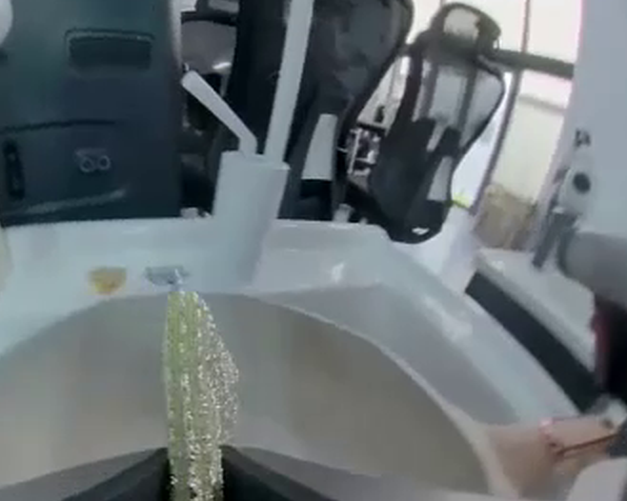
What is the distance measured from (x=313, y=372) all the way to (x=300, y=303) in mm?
67

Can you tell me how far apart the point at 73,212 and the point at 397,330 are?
45.0cm

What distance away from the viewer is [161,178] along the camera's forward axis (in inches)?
17.34

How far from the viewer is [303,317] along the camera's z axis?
0.247m

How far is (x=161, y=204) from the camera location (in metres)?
0.459

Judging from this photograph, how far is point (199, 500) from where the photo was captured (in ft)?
0.228

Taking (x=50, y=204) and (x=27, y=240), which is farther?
(x=50, y=204)

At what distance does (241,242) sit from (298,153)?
0.495m

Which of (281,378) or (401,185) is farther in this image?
(401,185)

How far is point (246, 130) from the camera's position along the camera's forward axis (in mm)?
221

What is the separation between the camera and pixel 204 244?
291mm

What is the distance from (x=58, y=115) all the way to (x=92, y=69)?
0.251 feet

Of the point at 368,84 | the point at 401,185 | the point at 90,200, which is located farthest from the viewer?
the point at 401,185

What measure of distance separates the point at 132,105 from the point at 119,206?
15.6 centimetres

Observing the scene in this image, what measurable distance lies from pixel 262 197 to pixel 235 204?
0.073 feet

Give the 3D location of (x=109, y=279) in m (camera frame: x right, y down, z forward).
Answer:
(-0.175, 0.019, 0.208)

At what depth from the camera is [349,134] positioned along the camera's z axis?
0.823 m

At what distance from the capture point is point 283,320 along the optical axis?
24.5cm

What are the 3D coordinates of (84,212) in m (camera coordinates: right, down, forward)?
(-0.325, -0.074, 0.340)

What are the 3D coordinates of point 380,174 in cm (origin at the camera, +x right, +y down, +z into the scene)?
(23.4, -26.1, 106.6)

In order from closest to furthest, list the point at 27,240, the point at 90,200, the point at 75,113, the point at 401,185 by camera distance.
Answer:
the point at 27,240 → the point at 75,113 → the point at 90,200 → the point at 401,185

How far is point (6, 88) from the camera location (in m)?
0.208

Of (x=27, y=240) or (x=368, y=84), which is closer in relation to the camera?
(x=27, y=240)
